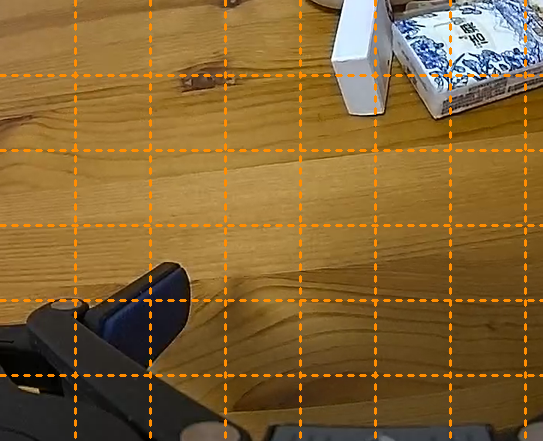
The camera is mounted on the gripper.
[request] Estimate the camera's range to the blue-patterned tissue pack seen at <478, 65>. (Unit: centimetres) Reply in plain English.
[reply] Close to 20.7 cm.
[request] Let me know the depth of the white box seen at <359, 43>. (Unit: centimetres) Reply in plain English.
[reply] It's 21.0 cm away.
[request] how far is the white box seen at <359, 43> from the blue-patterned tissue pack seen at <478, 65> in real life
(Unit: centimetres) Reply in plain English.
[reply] Just about 4.8 cm.
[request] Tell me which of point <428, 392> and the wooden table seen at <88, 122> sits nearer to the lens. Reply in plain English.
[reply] point <428, 392>
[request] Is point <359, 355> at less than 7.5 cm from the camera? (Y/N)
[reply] N.
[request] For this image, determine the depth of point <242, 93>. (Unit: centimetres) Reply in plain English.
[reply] Point <242, 93> sits about 25.1 cm away.
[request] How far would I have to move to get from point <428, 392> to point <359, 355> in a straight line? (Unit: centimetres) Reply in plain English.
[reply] About 2.5 cm, straight-line.
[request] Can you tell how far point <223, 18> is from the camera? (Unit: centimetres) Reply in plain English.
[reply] Its depth is about 28.6 cm.
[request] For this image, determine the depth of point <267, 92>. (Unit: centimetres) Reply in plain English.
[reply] That's 24.9 cm.
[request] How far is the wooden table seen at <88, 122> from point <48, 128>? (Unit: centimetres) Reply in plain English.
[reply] About 2.3 cm, straight-line.
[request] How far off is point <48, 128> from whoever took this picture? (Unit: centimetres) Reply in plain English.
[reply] The depth is 26.3 cm.
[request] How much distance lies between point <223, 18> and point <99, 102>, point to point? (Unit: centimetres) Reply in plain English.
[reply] The distance is about 7.8 cm.
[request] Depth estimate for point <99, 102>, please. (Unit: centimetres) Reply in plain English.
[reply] Somewhere near 26.6 cm.
